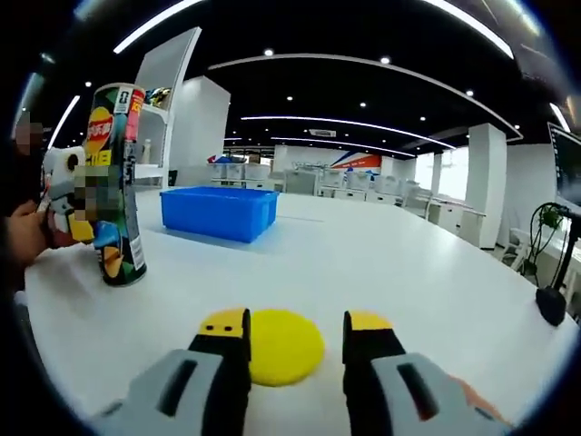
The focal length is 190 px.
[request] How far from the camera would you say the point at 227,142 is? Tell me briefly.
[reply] Estimated at 528.0 centimeters.
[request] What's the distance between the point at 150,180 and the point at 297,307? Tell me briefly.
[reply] I get 156.1 centimeters.
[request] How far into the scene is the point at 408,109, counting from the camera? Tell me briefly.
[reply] About 335.6 centimeters.
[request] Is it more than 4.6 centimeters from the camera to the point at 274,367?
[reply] Yes.
